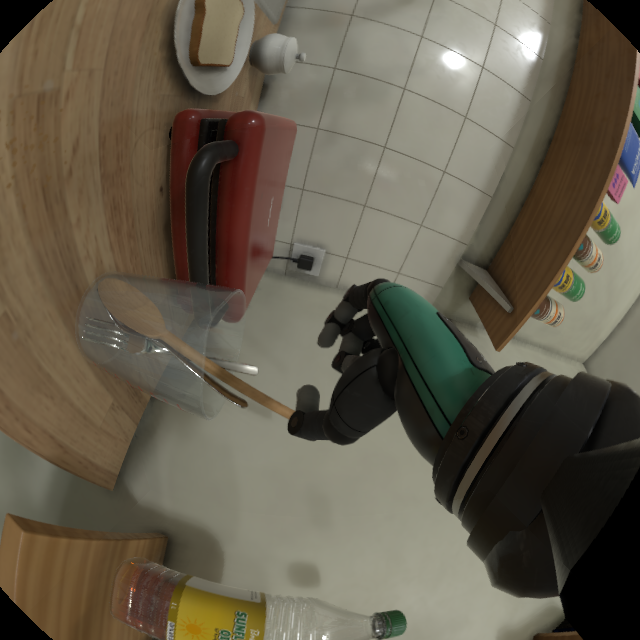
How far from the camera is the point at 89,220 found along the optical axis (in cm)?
13.9

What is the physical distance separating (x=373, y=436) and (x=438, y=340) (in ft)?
1.26

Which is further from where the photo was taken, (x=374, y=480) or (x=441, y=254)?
(x=441, y=254)

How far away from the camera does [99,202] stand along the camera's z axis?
0.469 feet

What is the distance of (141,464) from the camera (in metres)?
0.27

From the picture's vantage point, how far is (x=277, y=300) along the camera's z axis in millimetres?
613

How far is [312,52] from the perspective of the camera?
11.97 inches

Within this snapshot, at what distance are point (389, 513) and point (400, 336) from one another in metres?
0.38

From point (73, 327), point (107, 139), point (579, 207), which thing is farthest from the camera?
point (579, 207)

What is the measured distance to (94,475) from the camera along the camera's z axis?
0.548ft

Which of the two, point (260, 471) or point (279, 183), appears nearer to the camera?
point (260, 471)

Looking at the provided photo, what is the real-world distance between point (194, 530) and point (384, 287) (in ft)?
1.26

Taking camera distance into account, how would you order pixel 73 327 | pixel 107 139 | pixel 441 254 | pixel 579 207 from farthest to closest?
pixel 441 254, pixel 579 207, pixel 73 327, pixel 107 139

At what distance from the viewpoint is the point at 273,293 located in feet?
2.06

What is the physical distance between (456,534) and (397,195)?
0.71m

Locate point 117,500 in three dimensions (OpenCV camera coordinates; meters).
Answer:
(-0.297, 0.265, 0.213)

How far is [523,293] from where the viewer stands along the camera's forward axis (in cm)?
45.4

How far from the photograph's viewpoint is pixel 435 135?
1.329ft

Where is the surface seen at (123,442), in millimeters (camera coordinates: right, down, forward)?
(-268, 167, 239)

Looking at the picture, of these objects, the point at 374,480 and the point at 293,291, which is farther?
the point at 293,291

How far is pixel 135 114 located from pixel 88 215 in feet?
0.35

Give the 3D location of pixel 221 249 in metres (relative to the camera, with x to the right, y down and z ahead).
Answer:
(-0.120, -0.086, 0.281)

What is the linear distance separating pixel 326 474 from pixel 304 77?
74.8cm
